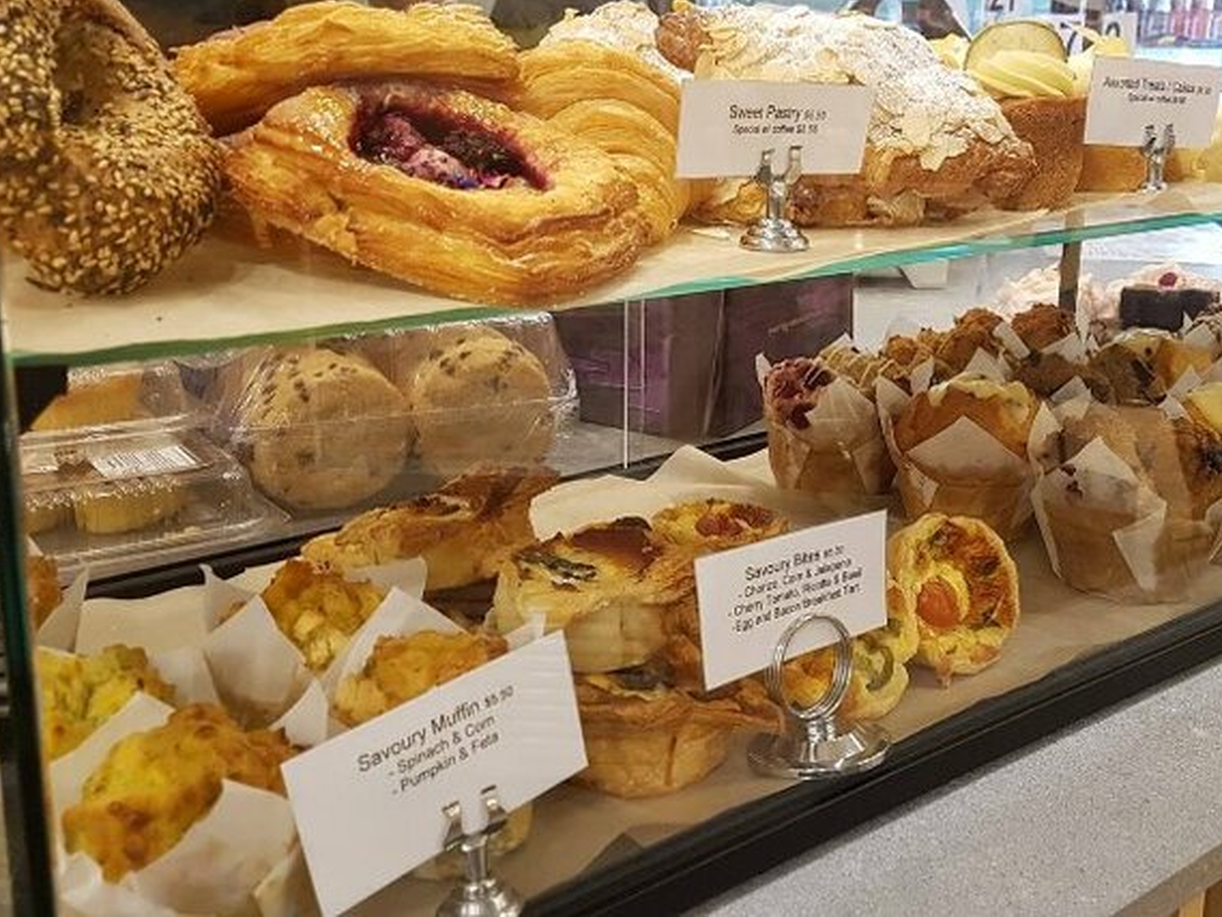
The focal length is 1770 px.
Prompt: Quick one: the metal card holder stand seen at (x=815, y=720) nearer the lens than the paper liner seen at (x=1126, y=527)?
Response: Yes.

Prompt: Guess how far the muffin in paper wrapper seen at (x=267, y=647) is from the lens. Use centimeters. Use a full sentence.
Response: The distance from the camera to the muffin in paper wrapper seen at (x=267, y=647) is 54.0 cm.

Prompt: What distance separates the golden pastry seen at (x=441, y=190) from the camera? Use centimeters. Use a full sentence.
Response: The camera sees the golden pastry seen at (x=441, y=190) at a depth of 51.6 cm.

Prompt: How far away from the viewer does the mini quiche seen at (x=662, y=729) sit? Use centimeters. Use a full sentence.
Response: The mini quiche seen at (x=662, y=729) sits 55.9 cm from the camera.

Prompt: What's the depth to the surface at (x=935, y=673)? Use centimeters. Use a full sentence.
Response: The z-distance from the camera to the surface at (x=935, y=673) is 64.3 cm.

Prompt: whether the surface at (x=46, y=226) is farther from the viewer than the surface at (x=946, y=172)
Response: No.

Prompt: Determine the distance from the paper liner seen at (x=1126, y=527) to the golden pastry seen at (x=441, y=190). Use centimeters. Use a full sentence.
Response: The vector from the paper liner seen at (x=1126, y=527) to the golden pastry seen at (x=441, y=190) has a length of 33.8 cm.

